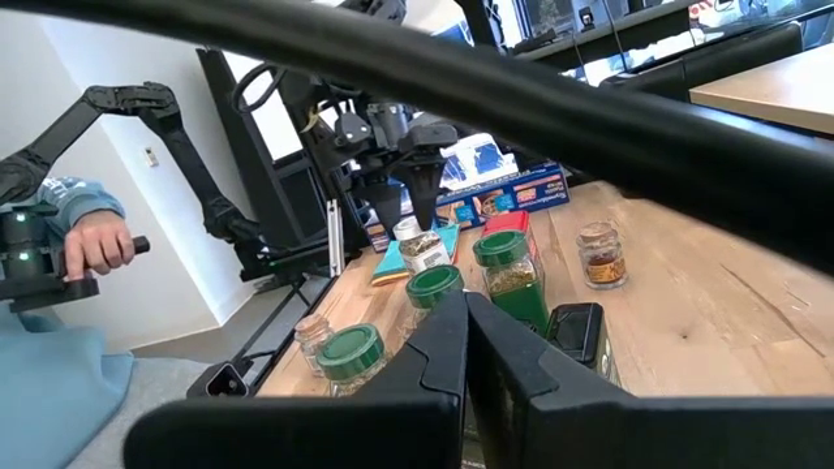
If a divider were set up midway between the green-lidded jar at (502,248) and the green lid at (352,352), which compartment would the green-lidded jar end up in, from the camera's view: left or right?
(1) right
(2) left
(1)
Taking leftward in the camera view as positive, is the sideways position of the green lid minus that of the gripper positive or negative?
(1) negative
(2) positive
(2)
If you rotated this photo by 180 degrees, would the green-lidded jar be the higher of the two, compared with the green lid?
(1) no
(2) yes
(1)
